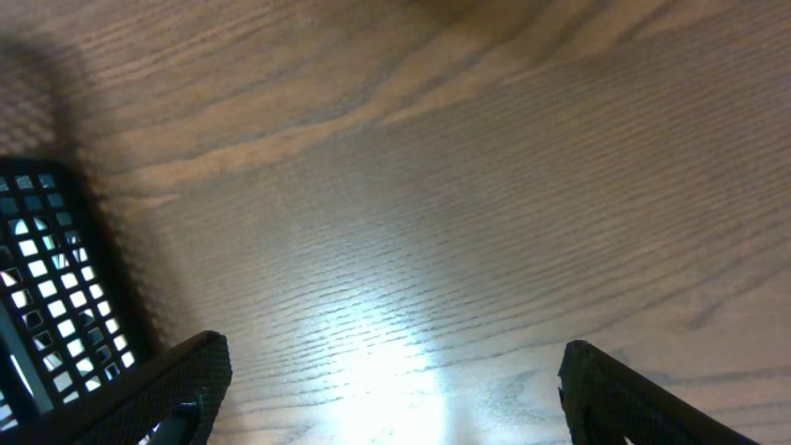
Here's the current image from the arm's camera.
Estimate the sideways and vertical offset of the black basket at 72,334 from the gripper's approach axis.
0.181 meters left, then 0.080 meters down.

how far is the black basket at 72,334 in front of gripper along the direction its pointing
0.104 meters.

